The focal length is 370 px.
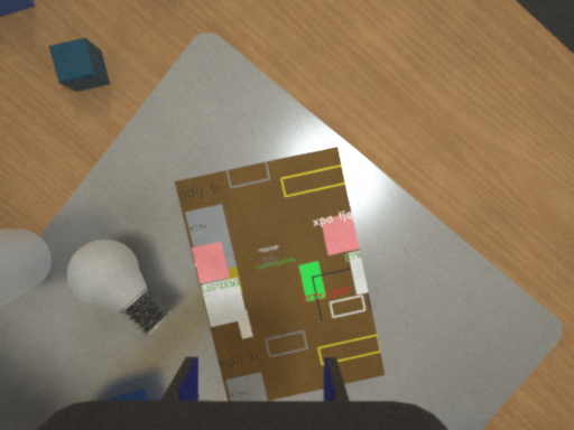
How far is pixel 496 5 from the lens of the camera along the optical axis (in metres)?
0.282

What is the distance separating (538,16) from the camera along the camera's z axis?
3.872ft

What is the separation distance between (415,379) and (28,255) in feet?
1.012

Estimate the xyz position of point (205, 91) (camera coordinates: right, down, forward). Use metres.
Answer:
(-0.062, -0.094, 0.282)

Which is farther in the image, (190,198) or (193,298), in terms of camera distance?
(193,298)

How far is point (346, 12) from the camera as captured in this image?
280 millimetres

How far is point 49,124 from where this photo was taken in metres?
0.282

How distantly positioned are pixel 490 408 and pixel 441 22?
1.023 ft

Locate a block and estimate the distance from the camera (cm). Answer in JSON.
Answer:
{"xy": [79, 65], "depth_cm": 25.4}

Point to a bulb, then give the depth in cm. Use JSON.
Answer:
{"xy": [113, 282], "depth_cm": 25.0}

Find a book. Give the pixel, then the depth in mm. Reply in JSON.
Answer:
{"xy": [280, 274], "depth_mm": 276}

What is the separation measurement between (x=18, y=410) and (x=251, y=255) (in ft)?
0.753

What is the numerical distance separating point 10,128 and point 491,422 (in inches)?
17.69

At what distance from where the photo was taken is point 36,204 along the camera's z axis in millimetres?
286

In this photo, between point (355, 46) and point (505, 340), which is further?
point (505, 340)

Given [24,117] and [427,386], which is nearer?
[24,117]

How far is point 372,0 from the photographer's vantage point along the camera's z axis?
28.0 centimetres

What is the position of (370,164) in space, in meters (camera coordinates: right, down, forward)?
(0.065, -0.040, 0.289)

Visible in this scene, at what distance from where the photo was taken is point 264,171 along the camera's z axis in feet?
0.886

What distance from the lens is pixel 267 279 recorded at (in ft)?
0.906
